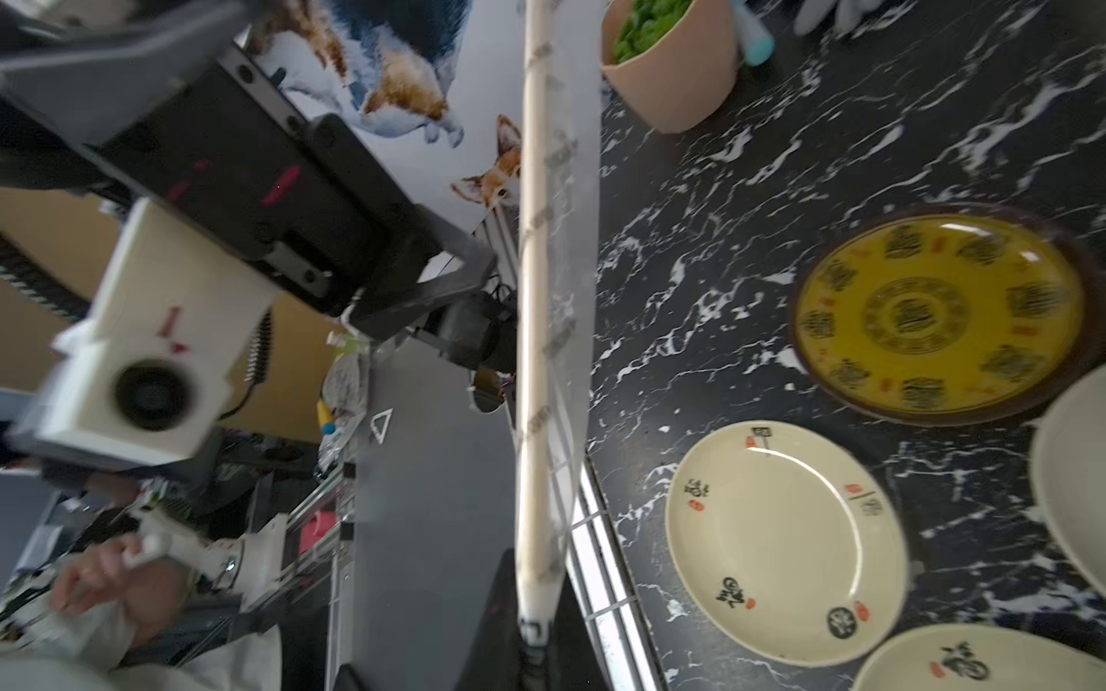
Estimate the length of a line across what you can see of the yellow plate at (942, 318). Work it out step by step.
Actual size ≈ 14.8 cm
Edge pixels: (942, 206), (949, 424)
Size in pixels = √((949 − 942)² + (424 − 206)²) = 218 px
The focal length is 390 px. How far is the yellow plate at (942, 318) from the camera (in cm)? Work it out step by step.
Depth = focal length × actual size / size in pixels = 390 × 14.8 / 218 = 26.5 cm
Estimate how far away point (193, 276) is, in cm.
13.3
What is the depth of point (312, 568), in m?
0.77
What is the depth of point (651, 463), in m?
0.38
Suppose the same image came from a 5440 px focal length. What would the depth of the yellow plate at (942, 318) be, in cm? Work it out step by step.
Depth = focal length × actual size / size in pixels = 5440 × 14.8 / 218 = 369.3 cm
